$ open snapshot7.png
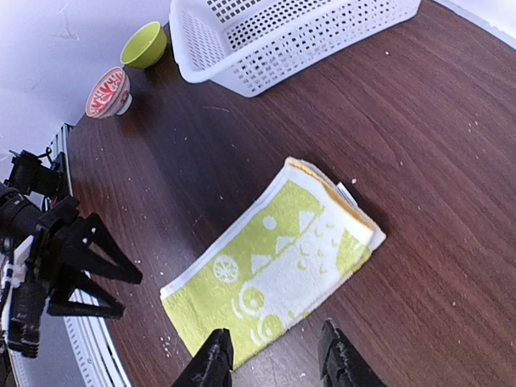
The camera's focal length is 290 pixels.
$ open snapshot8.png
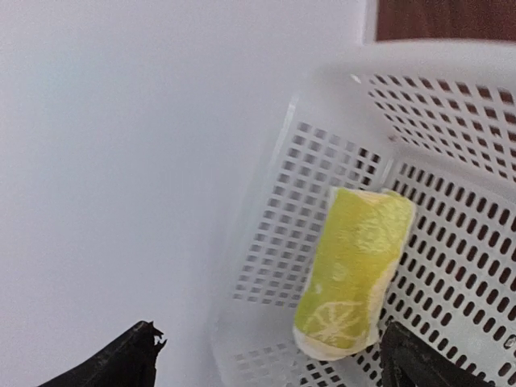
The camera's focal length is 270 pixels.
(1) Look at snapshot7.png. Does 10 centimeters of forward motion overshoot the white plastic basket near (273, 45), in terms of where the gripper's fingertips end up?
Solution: no
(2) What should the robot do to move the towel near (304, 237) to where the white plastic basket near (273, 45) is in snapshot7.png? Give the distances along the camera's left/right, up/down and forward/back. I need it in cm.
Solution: left 3.0 centimeters; up 19.8 centimeters; back 0.5 centimeters
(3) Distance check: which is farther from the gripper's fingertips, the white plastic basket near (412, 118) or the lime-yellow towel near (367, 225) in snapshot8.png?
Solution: the white plastic basket
